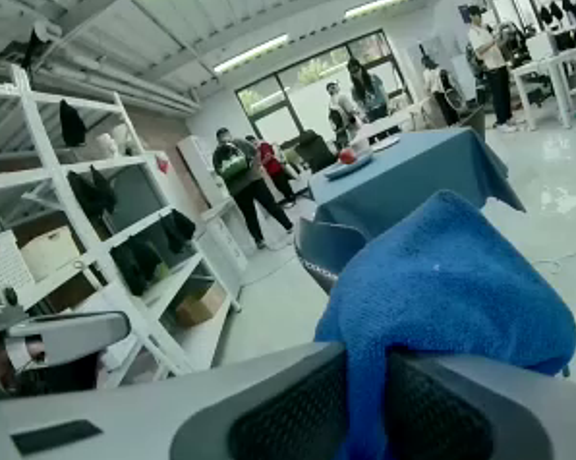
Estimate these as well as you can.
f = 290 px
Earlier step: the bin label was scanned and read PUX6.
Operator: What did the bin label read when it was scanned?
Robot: PUX6
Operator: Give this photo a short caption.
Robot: Robot gripper with a blue towel in a busy workspace
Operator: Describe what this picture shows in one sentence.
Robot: A gripper holds a blue towel in a bright room with white shelves on the left, a covered table, and several people standing in the background.
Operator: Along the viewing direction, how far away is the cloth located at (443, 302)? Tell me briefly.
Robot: Looking through the camera, the cloth located at (443, 302) is about 9.6 cm away.
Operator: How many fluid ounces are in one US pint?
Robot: There are 16 US fluid ounces in one US pint.
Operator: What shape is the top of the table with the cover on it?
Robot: The tabletop is rectangular.
